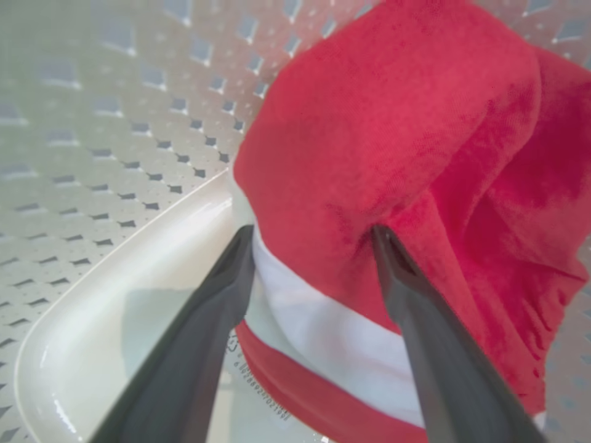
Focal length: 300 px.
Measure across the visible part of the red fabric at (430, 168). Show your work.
Real size ≈ 12.0 cm
Endpoints: (275, 80), (576, 251)
Size in the image = sqrt((576 - 275)^2 + (251 - 80)^2) = 346 px
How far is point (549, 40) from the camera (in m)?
0.085
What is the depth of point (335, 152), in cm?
8.9
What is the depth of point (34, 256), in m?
0.097
